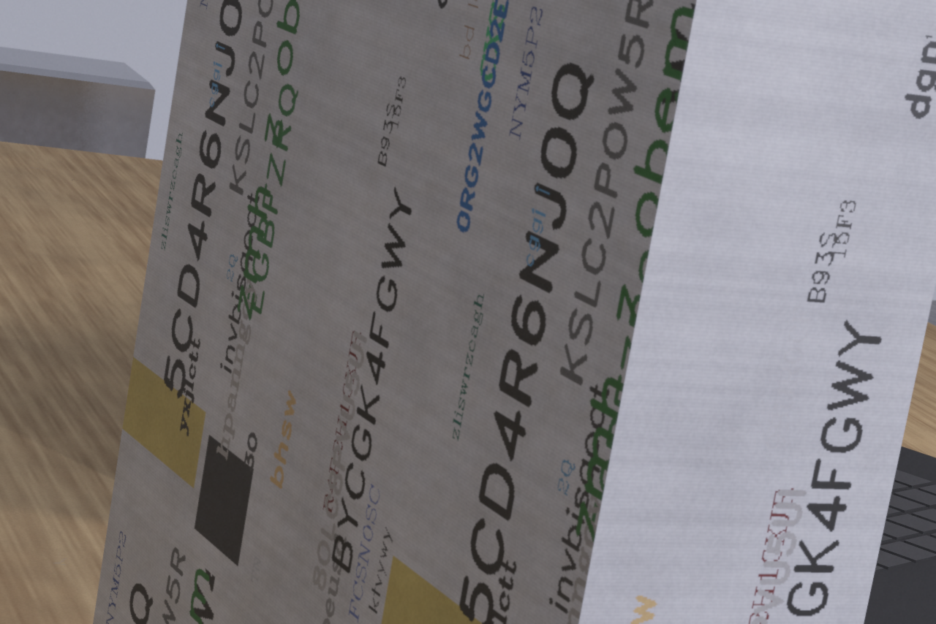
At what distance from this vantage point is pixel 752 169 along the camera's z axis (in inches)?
16.27

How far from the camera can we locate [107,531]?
59.7cm

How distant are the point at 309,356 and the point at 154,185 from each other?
979 millimetres

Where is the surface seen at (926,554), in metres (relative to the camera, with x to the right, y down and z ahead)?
(0.161, 0.085, 0.937)

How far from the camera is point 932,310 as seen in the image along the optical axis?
538.3 centimetres

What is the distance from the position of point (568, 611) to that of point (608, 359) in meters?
0.04

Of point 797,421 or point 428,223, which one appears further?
point 428,223

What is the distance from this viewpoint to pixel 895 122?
0.42m

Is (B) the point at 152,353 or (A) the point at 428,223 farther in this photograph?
(B) the point at 152,353

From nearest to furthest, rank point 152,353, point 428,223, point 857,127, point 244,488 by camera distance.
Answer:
point 857,127 < point 428,223 < point 244,488 < point 152,353

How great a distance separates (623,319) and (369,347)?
0.09 metres

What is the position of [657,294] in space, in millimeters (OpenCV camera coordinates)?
(29, -3, 411)

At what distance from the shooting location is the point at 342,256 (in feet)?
1.64

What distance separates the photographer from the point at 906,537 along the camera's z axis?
95.8cm

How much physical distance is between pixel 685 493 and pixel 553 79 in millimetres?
71

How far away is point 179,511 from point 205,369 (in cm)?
3.2

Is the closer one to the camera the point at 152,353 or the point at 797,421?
the point at 797,421

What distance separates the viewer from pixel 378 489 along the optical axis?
19.00 inches

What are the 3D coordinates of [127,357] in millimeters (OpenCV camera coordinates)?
(-137, 18, 1073)

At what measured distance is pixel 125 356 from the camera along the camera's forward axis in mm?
1074

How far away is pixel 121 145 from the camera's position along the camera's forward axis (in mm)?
1770

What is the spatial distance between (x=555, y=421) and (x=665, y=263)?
0.04m

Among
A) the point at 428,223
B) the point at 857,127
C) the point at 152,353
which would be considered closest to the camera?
the point at 857,127
